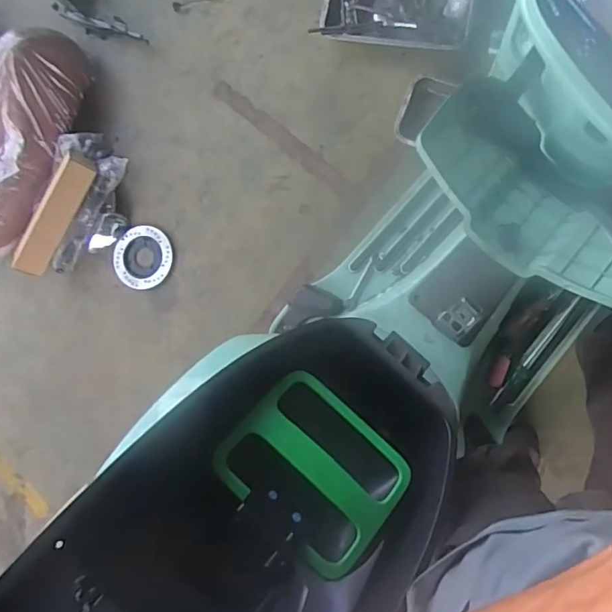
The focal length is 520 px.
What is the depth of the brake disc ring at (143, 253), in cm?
139.0
